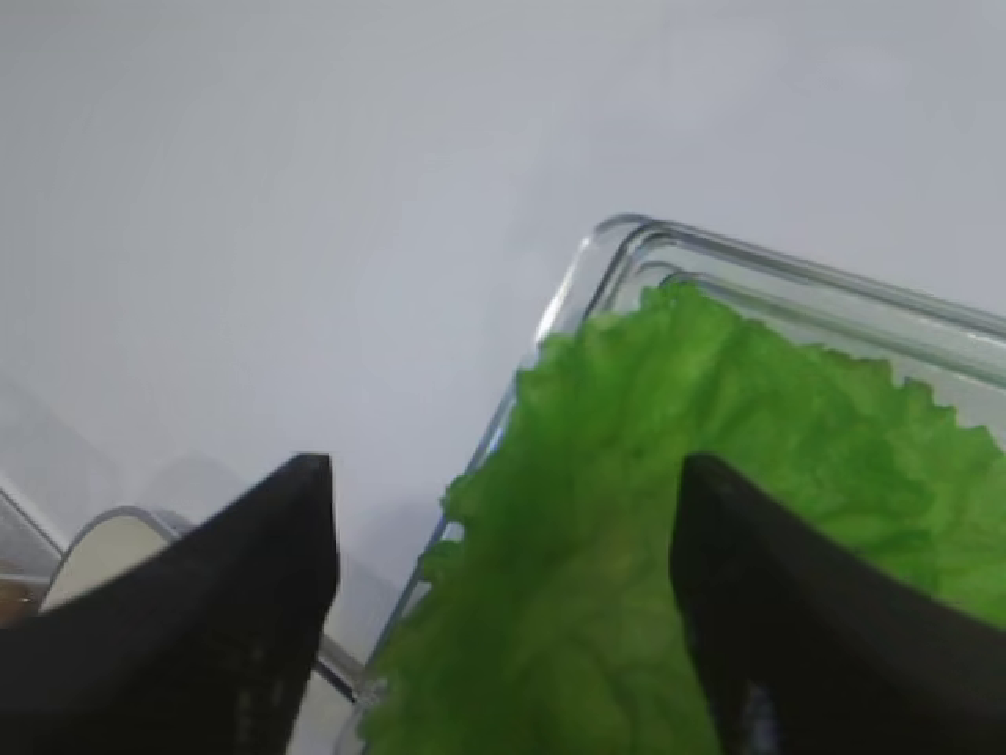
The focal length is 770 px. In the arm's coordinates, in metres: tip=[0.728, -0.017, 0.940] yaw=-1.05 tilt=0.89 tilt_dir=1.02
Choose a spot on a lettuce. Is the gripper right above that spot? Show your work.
Lettuce: at (543, 644)
Going straight down, the gripper lands at: (530, 518)
Offset right in the image ≈ -0.006 m
Offset up in the image ≈ -0.019 m
Image right, in the arm's axes = (cos(yaw), sin(yaw)) = (cos(-1.05), sin(-1.05)) = (0.498, -0.867)
Image up, in the arm's axes = (-sin(yaw), cos(yaw)) = (0.867, 0.498)
Move = offset right × image right + offset up × image up = -0.006 × (0.498, -0.867) + (-0.019) × (0.867, 0.498) = (-0.019, -0.004) m
Target = tip + move = (0.728, -0.017) + (-0.019, -0.004) = (0.709, -0.021) m
Length of the move = √((-0.019)² + (-0.004)²) = 0.019 m
Lined up (within 0.02 m)? 0.019 < 0.02, so yes
